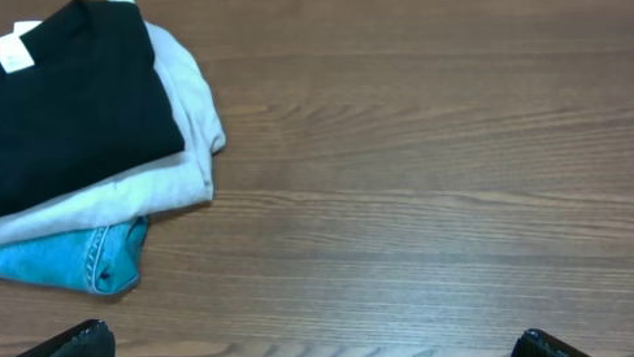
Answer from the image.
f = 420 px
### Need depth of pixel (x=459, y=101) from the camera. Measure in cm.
52.1 cm

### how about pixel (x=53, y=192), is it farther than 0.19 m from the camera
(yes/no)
Yes

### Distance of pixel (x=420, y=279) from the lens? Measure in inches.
15.9 in

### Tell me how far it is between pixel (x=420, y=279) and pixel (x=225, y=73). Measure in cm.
35.6 cm

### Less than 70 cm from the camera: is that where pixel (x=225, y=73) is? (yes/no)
Yes

